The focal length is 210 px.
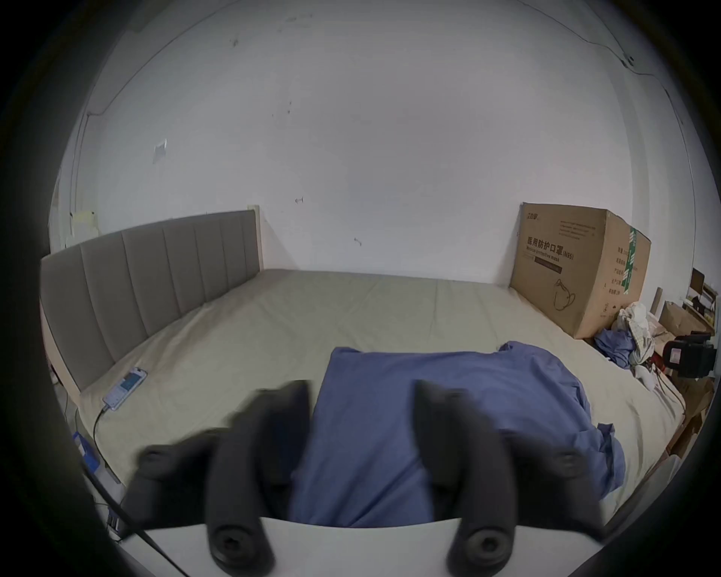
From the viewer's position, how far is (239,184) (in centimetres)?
106.2

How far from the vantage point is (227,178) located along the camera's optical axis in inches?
41.43

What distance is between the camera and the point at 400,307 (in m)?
0.760

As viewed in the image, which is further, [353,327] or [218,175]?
[218,175]

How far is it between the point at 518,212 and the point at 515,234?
13.2 cm

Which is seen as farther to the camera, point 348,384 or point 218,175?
point 218,175

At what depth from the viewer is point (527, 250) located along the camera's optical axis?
2.966 feet

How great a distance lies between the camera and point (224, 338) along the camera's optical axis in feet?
1.705

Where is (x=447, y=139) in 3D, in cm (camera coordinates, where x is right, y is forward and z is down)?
(44.6, 86.9, -77.7)

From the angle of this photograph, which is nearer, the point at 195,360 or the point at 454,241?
the point at 195,360

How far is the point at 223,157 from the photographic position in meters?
1.002

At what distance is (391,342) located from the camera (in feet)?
1.820

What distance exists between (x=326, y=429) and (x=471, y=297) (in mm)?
823

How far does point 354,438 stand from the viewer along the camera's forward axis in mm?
289

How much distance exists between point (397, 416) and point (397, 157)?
109.4 cm

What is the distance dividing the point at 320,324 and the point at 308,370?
20.2 centimetres

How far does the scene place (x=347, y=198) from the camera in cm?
105.1

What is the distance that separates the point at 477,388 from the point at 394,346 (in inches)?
9.26

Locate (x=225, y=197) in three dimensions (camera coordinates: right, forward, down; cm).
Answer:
(-86.5, 109.5, -58.8)

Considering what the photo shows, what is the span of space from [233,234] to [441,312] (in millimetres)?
984

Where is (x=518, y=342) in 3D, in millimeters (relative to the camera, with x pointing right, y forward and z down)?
(450, 492, 151)

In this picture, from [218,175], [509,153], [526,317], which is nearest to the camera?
[526,317]

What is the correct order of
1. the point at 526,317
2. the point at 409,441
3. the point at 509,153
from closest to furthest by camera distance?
1. the point at 409,441
2. the point at 526,317
3. the point at 509,153
